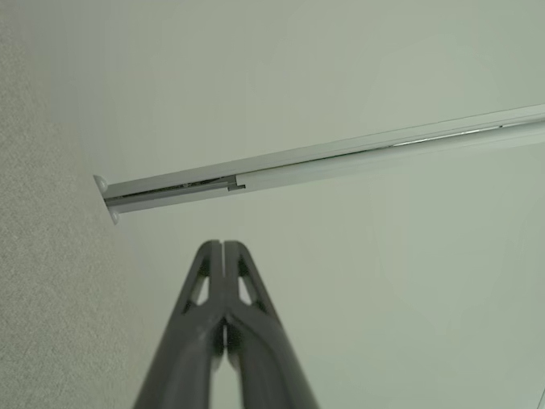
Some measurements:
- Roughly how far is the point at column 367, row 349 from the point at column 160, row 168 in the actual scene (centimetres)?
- approximately 71.5 cm
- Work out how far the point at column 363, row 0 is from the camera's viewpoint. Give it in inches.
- approximately 25.4 in
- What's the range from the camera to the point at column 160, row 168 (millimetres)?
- approximately 741 mm
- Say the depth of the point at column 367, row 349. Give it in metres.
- approximately 1.044 m
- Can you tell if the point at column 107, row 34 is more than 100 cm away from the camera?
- no
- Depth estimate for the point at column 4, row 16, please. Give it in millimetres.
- approximately 284 mm
